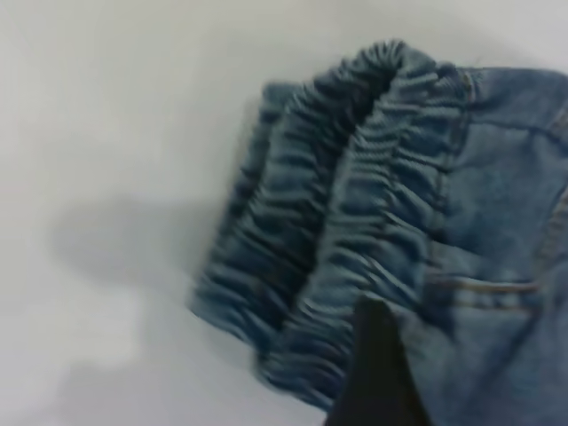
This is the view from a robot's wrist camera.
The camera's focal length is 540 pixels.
I'd like the distance from the camera to the spot at (113, 138). Use inches. 8.7
How far is the spot at (329, 23) to the spot at (130, 104)? Use inches. 3.8
Given the spot at (409, 384) and the spot at (329, 23), return the one farther from the camera. spot at (329, 23)
The spot at (493, 35) — depth? Use inches. 10.6
So which is further, the spot at (482, 18) or the spot at (130, 104)? spot at (482, 18)
